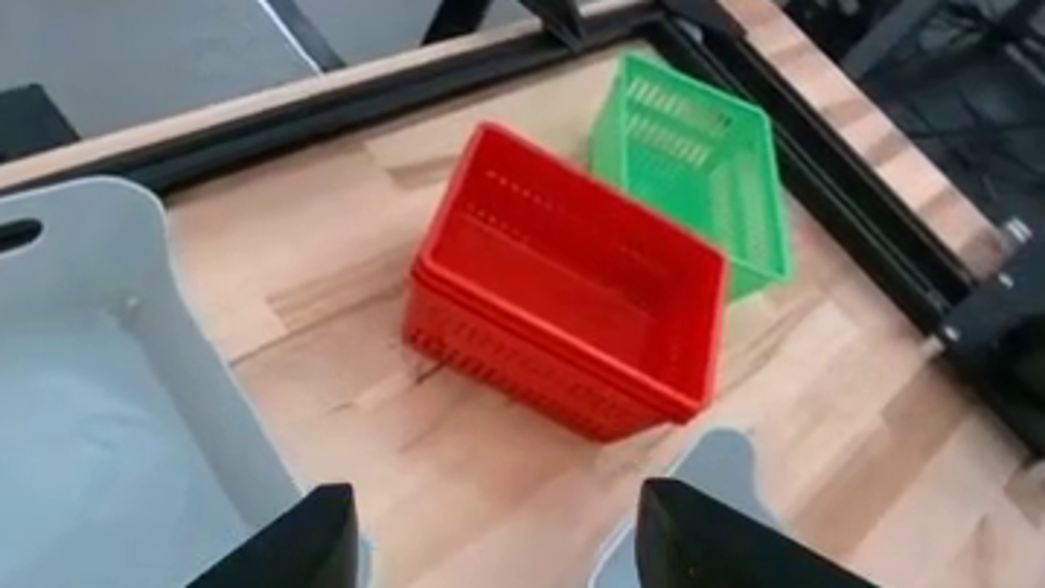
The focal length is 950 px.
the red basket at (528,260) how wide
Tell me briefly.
Just about 16.6 centimetres.

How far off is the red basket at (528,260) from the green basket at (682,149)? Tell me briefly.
Roughly 17.9 centimetres in a straight line.

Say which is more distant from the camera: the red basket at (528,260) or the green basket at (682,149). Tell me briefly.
I think the green basket.

